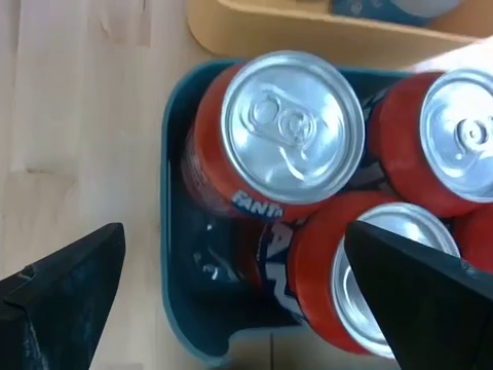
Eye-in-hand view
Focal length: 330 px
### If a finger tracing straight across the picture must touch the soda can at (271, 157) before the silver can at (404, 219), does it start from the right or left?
left

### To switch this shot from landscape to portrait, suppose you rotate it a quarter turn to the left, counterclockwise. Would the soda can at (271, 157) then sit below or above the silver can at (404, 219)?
below

